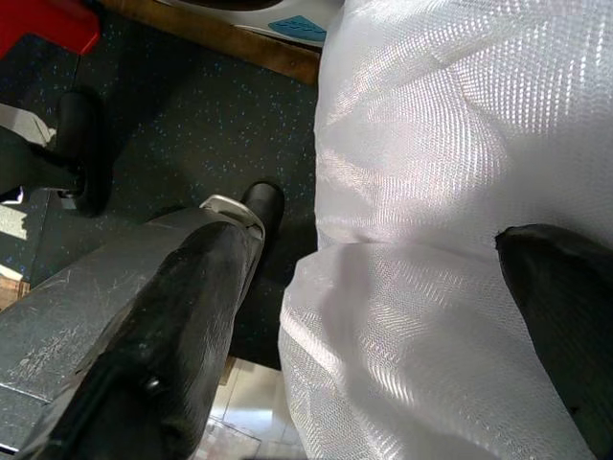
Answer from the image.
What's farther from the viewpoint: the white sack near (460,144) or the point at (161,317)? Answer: The white sack near (460,144).
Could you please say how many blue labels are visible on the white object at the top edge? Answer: One blue label
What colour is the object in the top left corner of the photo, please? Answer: Bright red
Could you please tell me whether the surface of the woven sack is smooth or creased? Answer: The surface of the woven sack is creased.
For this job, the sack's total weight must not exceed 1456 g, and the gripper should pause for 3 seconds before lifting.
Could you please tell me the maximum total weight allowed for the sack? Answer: The maximum total weight allowed for the sack is 1456 g.
